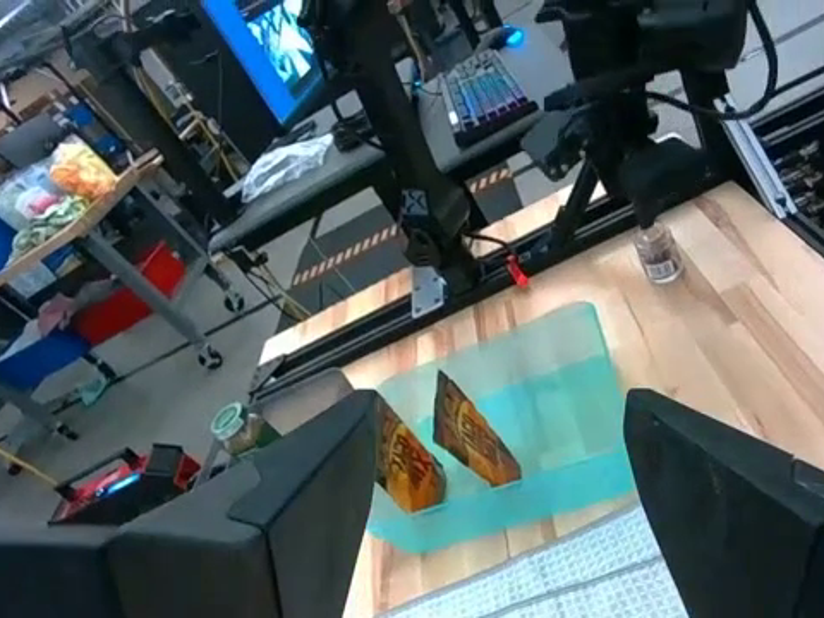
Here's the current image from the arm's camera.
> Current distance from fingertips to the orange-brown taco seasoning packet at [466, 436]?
Approximately 14.9 in.
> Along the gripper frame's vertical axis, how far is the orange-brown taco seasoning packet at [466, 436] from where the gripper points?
Down by 8.1 in.
